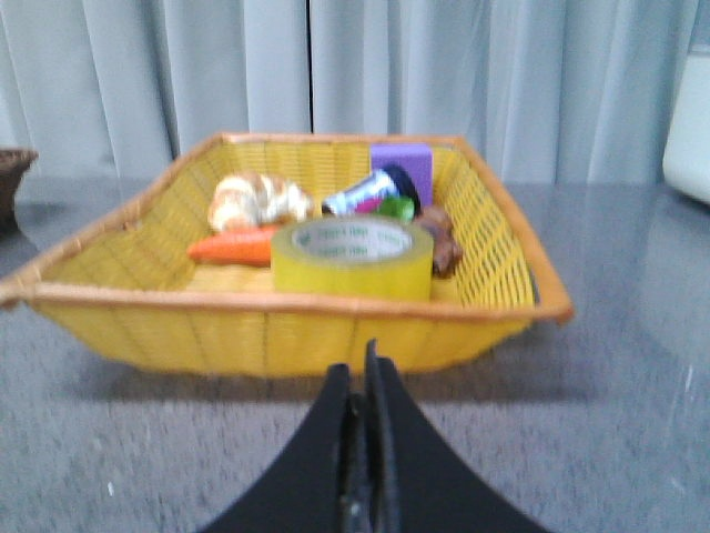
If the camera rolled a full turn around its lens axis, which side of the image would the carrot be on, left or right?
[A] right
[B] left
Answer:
B
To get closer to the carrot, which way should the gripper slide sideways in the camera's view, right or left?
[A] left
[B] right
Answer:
A
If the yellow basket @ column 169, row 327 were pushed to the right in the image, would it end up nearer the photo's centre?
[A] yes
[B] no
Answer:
A
